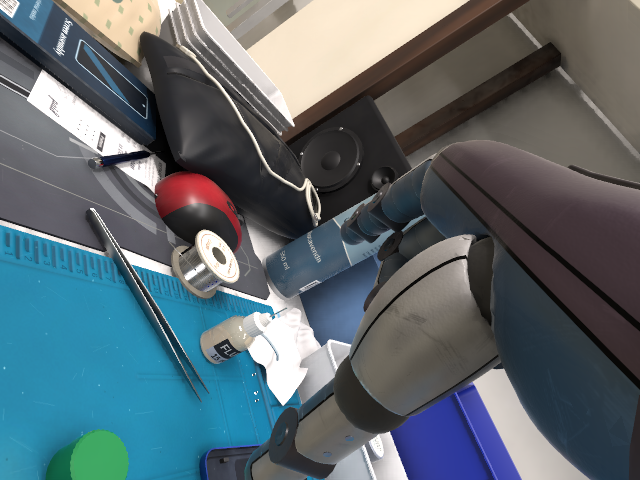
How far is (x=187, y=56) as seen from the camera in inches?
17.23

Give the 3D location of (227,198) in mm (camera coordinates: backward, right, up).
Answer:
(-406, -89, 40)

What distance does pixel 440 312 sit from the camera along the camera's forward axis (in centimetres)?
7.5

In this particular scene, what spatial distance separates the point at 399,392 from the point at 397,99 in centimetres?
94.2

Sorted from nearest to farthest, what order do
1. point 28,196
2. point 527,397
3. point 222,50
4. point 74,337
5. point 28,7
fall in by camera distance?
point 527,397, point 74,337, point 28,196, point 28,7, point 222,50

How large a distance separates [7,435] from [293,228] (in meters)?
0.39

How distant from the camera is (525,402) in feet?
0.21

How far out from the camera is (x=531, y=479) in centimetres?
63.8

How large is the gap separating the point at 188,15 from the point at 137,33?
0.07m

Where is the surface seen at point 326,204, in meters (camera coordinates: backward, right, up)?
(-0.633, 0.010, 0.053)

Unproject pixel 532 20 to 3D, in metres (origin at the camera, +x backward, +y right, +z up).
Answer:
(-0.790, 0.397, 0.410)

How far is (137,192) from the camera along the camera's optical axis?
347 mm

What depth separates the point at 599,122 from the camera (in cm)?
74.5

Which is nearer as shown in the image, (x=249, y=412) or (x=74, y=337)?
(x=74, y=337)

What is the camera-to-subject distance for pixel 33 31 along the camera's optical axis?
304 millimetres

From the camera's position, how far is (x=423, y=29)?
660mm

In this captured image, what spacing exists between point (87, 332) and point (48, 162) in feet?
0.40

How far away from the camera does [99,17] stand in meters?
0.39

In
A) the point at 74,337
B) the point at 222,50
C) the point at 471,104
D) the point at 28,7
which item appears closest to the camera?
the point at 74,337

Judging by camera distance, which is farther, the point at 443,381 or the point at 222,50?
the point at 222,50

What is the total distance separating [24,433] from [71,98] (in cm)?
25.2

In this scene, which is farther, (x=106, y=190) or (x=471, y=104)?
(x=471, y=104)

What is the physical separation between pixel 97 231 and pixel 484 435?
0.55m
